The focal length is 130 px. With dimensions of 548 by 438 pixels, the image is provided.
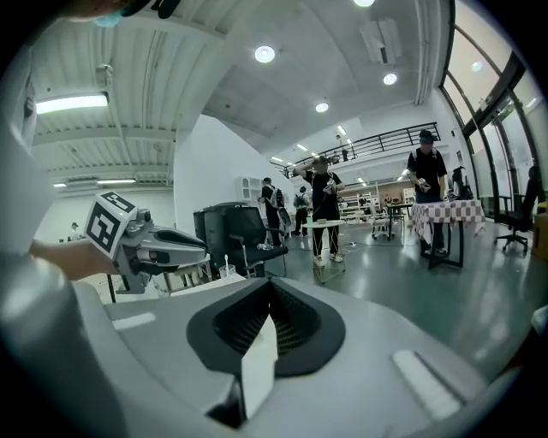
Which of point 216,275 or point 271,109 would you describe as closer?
point 216,275

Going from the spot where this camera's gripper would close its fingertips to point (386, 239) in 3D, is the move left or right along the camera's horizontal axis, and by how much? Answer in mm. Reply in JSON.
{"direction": "right", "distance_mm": 2650}

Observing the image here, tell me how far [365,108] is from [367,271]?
671.8 cm

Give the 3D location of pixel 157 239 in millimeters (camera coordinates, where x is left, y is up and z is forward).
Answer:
(165, -38, 152)

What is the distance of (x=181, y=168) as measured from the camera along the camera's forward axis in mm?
1889

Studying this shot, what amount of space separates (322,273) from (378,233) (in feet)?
7.365

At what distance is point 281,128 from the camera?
6593 millimetres

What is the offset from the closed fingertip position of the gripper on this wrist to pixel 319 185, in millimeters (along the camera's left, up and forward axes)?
(-743, 485, 1723)

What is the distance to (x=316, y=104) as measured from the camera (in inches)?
187.43

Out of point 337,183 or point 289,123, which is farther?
point 289,123

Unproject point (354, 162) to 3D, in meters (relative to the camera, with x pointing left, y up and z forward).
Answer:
(-3.634, 2.228, 4.824)

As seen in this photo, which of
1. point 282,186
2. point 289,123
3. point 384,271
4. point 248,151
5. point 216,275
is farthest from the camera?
point 289,123

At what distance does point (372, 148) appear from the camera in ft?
14.574

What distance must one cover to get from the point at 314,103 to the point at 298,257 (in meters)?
6.529

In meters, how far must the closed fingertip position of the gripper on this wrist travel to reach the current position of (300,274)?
1.869

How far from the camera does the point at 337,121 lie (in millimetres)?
5029

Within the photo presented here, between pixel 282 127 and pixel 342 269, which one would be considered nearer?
pixel 342 269

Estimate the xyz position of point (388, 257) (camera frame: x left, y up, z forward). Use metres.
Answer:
(-1.861, -0.694, 1.562)

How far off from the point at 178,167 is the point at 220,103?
15.062ft

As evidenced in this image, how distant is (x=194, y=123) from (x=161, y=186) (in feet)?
12.555

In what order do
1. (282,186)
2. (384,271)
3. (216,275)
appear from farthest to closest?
(282,186) > (216,275) > (384,271)

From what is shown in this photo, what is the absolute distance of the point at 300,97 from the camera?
440.4 centimetres

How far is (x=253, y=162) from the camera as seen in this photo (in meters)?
3.858

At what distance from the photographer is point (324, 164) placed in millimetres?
1792

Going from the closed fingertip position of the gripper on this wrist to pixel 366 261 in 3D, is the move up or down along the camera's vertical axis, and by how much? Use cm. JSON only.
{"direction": "down", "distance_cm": 68.3}

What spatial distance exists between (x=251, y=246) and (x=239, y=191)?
2011mm
